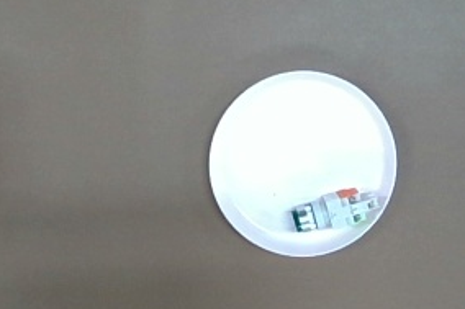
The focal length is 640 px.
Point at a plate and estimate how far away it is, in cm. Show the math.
Pixel: (300, 138)
Edges: (210, 163), (397, 163)
Apparent span = 397 - 210 = 187 px
True span: about 18.5 cm
Depth = focal length * true span / apparent span = 640 * 18.5 / 187 = 63.3 cm
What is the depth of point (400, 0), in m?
0.620
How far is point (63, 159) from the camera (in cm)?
65.8
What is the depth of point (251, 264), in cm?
65.9
